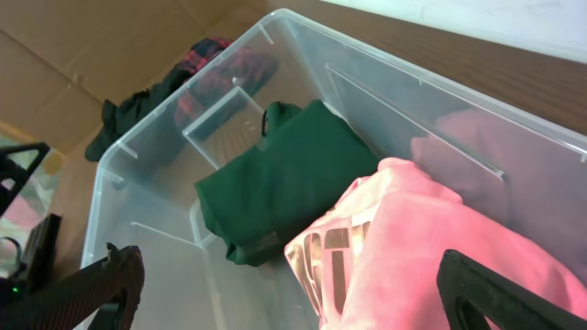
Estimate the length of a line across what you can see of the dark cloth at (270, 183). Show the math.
Actual size ≈ 16.3 cm
Edges: (215, 233), (342, 120)
Apparent size = sqrt((342 - 215)^2 + (233 - 120)^2) = 170 px
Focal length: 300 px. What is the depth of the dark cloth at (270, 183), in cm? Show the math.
Depth = focal length * actual size / apparent size = 300 * 16.3 / 170 = 28.8 cm
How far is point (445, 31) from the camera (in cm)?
37.1
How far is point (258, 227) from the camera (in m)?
0.26
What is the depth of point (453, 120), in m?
0.16
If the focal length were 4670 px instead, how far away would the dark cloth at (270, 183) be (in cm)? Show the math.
Depth = focal length * actual size / apparent size = 4670 * 16.3 / 170 = 447.8 cm
